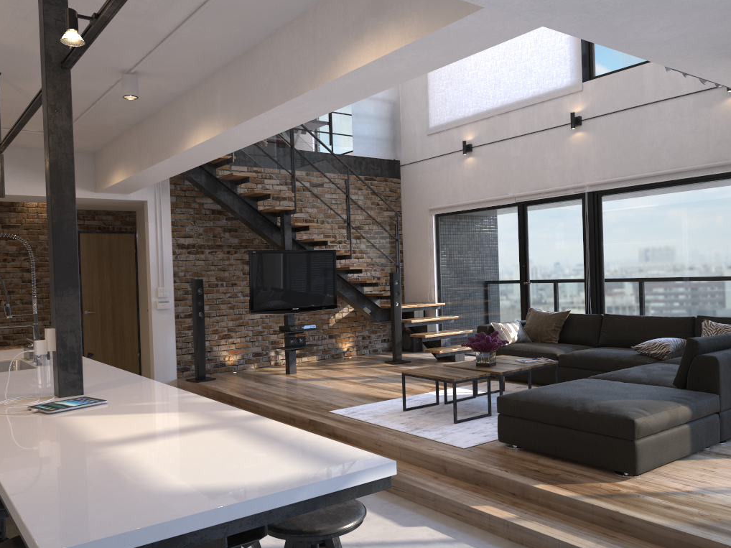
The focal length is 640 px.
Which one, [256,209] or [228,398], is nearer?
[228,398]

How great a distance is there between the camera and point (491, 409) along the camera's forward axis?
17.7 ft

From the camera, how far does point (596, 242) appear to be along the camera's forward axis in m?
7.29

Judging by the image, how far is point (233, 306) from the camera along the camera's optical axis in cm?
821

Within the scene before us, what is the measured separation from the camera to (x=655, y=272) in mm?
6770

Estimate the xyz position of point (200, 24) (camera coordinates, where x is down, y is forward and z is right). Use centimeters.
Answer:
(-144, 370, -95)

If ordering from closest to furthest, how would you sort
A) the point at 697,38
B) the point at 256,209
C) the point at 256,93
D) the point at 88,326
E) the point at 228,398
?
the point at 697,38, the point at 256,93, the point at 228,398, the point at 256,209, the point at 88,326

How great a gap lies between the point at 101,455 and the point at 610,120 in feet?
22.0

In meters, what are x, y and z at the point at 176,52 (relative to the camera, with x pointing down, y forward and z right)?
(-1.43, 4.13, -1.22)

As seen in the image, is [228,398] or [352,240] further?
[352,240]

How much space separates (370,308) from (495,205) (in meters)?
2.22

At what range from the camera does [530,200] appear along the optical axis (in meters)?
8.02

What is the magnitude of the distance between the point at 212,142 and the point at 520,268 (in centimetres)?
469

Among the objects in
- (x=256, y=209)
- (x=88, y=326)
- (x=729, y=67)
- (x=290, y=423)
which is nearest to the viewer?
(x=729, y=67)

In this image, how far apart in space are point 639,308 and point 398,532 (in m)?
4.62

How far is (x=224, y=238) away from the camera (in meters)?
8.16

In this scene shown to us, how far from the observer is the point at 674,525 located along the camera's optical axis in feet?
9.42

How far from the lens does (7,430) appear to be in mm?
2117

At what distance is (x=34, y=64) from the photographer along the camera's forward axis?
4.28 metres

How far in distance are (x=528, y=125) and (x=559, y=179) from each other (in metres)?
0.85

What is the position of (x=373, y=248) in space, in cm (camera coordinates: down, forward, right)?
(-33, 838, 10)

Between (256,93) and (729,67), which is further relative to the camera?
(256,93)

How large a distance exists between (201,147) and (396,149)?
17.2 ft
